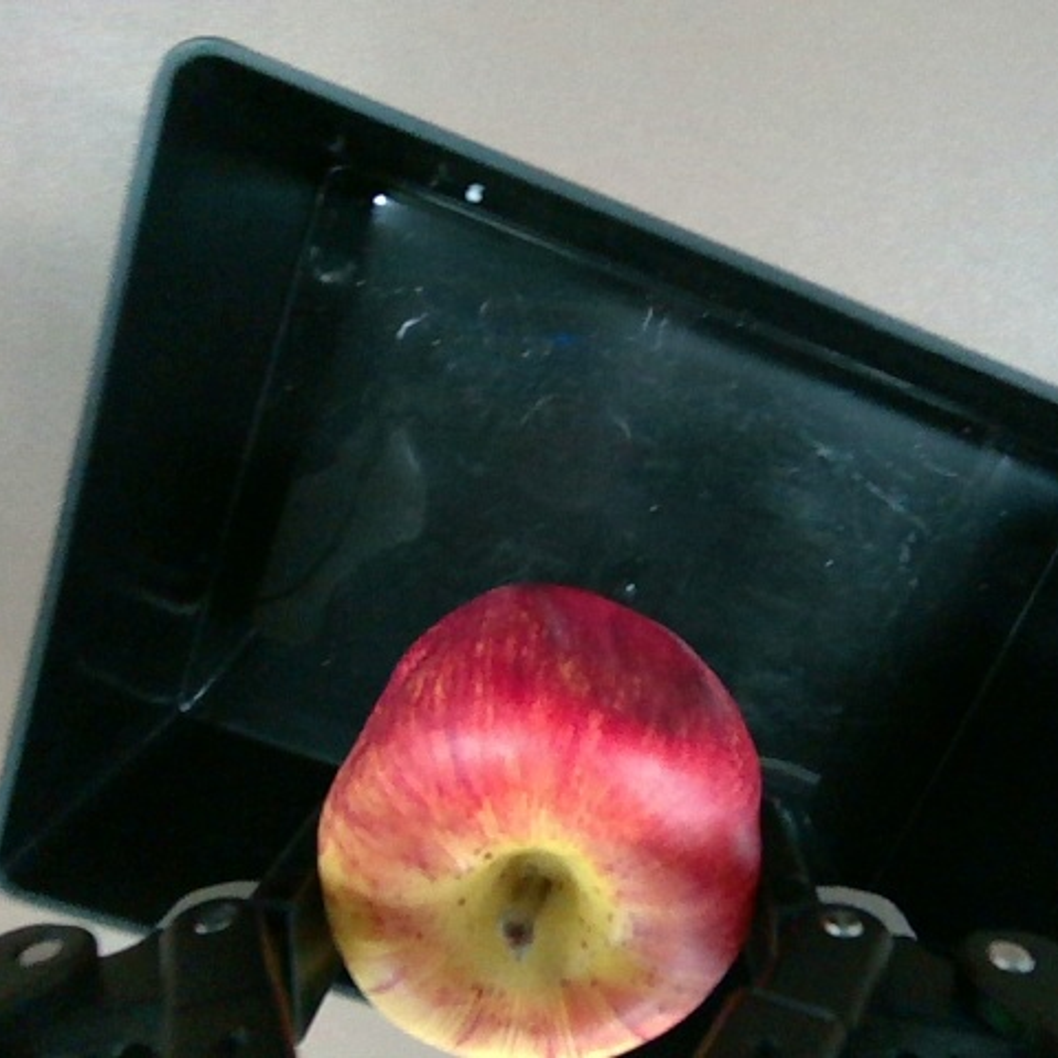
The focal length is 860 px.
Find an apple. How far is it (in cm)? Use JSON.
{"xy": [541, 816], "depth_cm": 11.3}
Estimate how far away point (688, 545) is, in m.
0.32
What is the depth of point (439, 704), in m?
0.12
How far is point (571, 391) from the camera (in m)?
0.31
